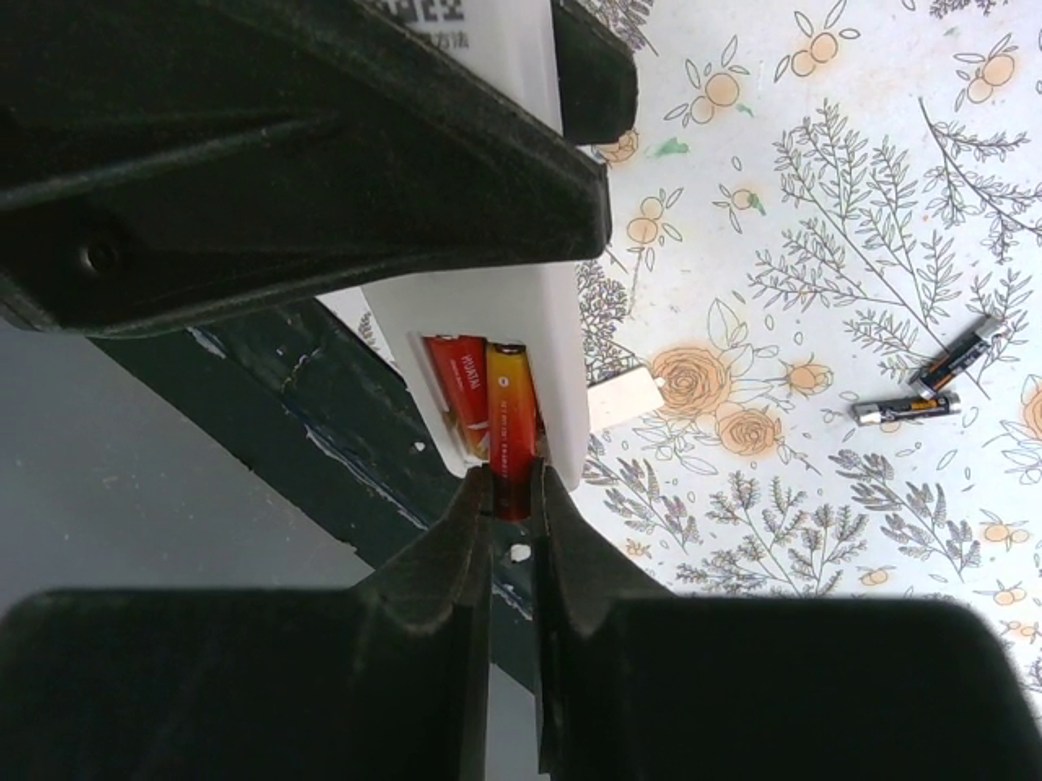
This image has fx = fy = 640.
**Question:** Tell me the width of the red-orange battery in the real world.
**Answer:** 1.0 centimeters

**Question:** Distance of the remote from the lens?
**Answer:** 10.9 centimeters

**Question:** Depth to the red-orange battery, please.
**Answer:** 13.2 centimeters

